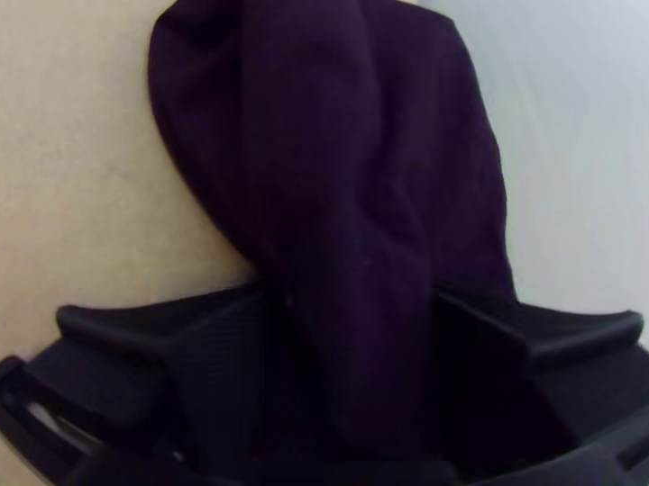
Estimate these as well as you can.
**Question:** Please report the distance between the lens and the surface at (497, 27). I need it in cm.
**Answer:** 30.2

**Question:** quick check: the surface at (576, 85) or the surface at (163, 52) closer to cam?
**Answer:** surface at (163, 52)

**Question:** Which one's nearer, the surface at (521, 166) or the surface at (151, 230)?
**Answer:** surface at (151, 230)

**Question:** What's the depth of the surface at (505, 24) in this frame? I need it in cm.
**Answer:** 29.4

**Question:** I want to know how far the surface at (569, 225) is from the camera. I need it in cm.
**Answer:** 30.1

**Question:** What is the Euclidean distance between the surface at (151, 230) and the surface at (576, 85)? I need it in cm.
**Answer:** 44.8

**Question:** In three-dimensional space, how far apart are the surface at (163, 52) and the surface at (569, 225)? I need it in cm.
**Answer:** 42.7

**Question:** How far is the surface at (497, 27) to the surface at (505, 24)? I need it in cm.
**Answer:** 1.3

